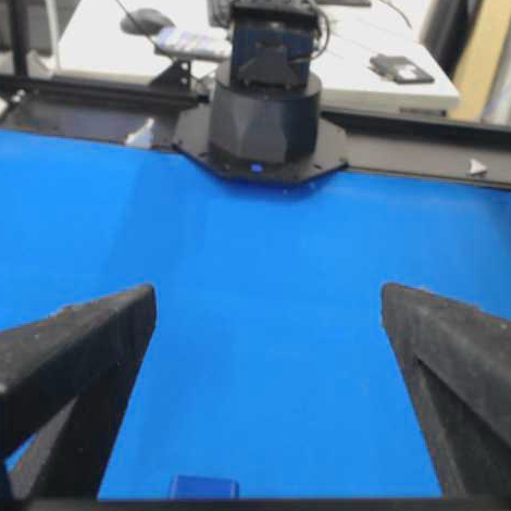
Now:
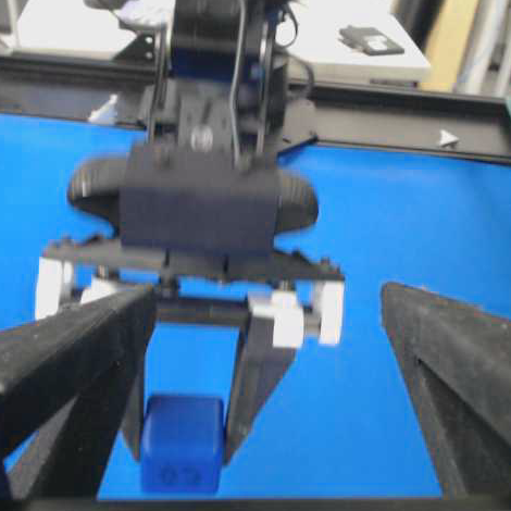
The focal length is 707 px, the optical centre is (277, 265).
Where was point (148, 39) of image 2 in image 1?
[184, 65]
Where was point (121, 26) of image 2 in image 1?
[156, 52]
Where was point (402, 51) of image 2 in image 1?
[432, 80]
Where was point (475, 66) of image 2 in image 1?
[503, 96]
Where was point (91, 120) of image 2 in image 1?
[128, 142]
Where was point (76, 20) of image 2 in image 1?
[113, 45]
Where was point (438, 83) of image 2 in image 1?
[466, 112]
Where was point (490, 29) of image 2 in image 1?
out of view
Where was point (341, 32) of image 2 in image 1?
[372, 60]
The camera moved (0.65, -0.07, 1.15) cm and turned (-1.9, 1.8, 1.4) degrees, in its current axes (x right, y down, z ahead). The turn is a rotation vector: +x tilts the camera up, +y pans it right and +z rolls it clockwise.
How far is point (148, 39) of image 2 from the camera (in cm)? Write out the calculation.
In image 1: (184, 65)
Lens distortion: small
Corrected for the turn = (184, 65) rotated by (1.9, -1.8, -1.4) degrees = (155, 41)
Disparity in x = 155 − 148 = 7 px, too small to triangulate
Estimated depth ≈ 89.6 cm
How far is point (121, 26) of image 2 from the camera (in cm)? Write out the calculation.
In image 1: (156, 52)
Lens distortion: small
Corrected for the turn = (156, 52) rotated by (1.9, -1.8, -1.4) degrees = (126, 28)
Disparity in x = 126 − 121 = 5 px, too small to triangulate
Estimated depth ≈ 110.1 cm
